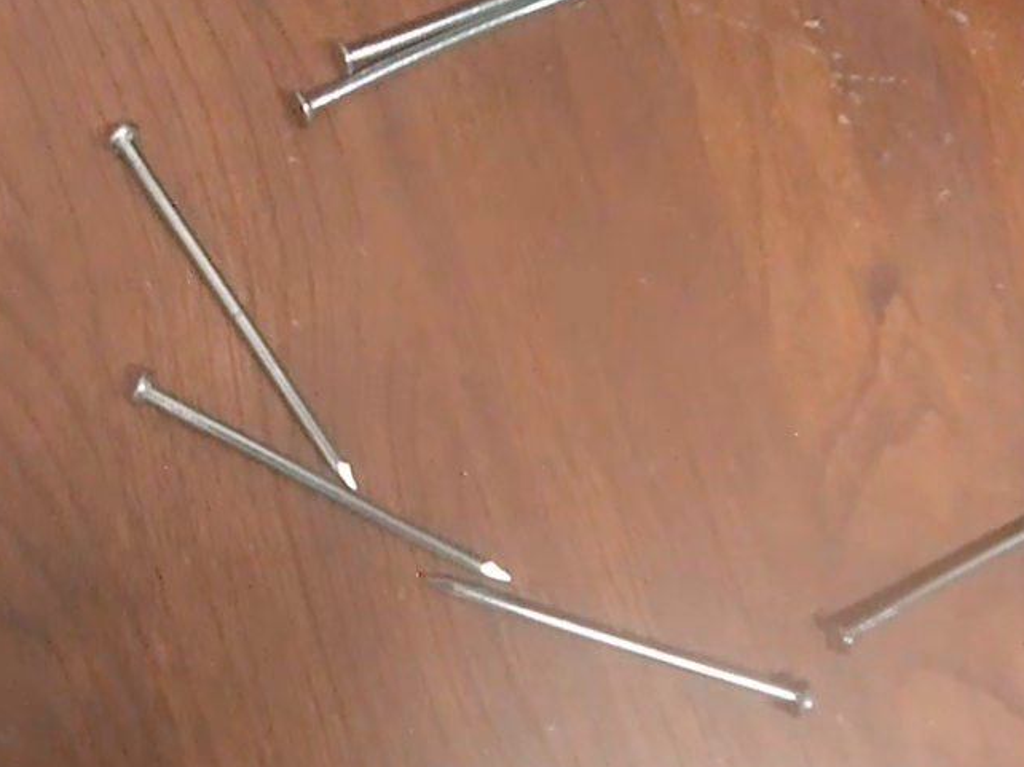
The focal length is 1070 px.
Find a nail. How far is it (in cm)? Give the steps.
Pixel: (120, 136)
Opposite edges: (116, 128), (354, 485)
Apparent size = √((354 - 116)² + (485 - 128)²) = 429 px
True size ≈ 7.6 cm
Depth = focal length × true size / apparent size = 1070 × 7.6 / 429 = 19.0 cm
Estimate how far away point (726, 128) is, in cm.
22.2
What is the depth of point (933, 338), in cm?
22.3
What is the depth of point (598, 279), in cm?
21.3
